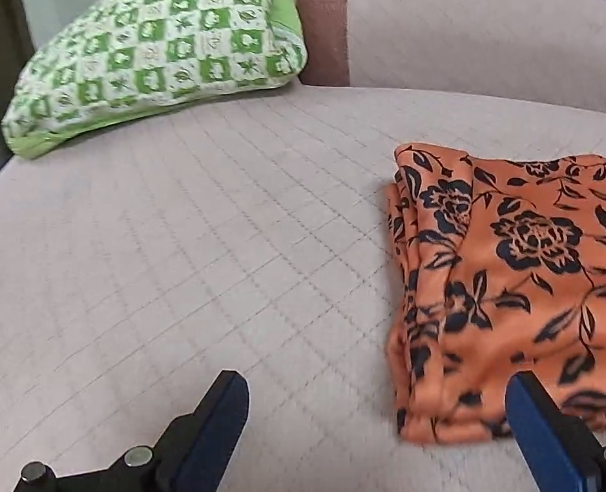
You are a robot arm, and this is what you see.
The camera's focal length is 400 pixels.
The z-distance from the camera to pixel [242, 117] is 51.3 cm.
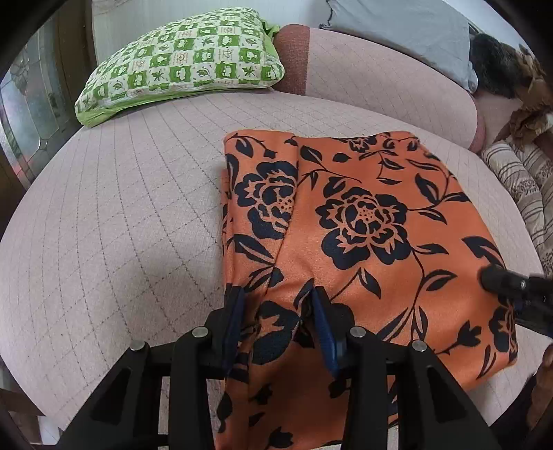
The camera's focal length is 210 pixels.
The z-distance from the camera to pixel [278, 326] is 9.8 cm.
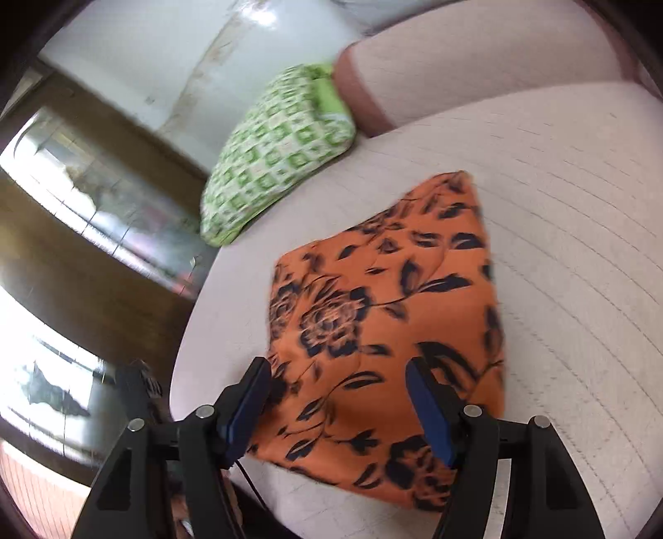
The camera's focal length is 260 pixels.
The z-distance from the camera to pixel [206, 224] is 59.0 cm.
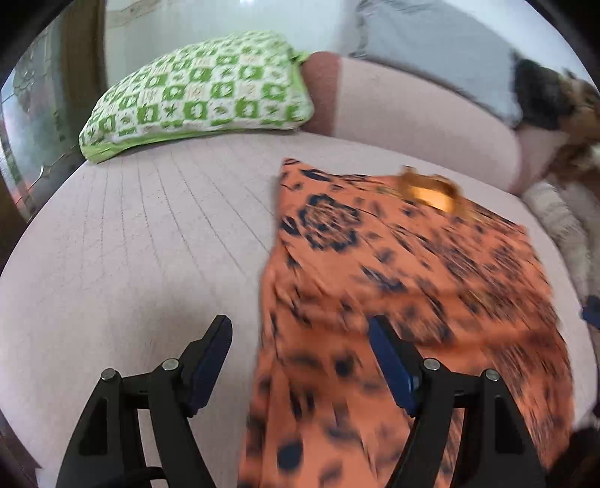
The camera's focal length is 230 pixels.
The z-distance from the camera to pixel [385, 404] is 12.7 cm.
